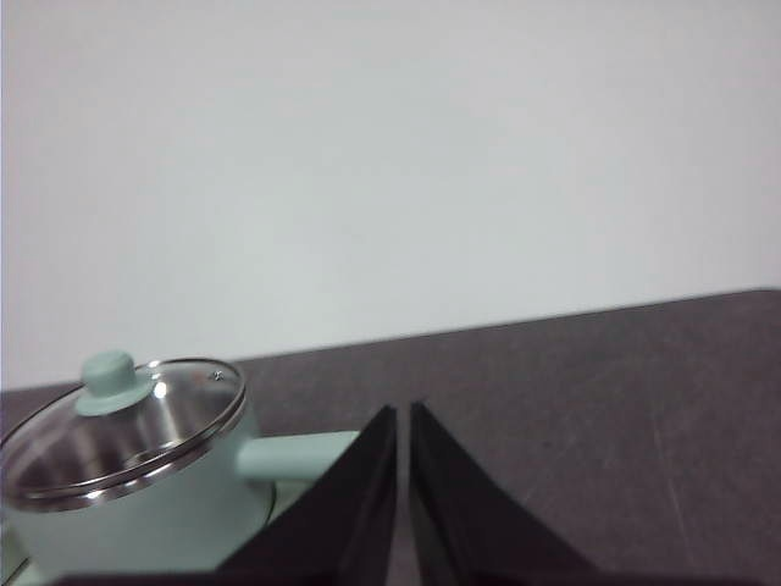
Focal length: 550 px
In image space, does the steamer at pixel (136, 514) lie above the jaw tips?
No.
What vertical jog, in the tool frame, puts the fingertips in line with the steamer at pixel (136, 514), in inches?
Down: 6.1 inches.
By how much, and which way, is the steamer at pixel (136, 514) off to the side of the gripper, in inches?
Left: 5.8 inches.
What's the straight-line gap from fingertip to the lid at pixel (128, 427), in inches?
10.8 inches.
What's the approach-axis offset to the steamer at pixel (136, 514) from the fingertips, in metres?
0.138 metres.
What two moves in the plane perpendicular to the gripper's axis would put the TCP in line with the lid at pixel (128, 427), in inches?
Left: 6.5 inches; down: 5.0 inches.
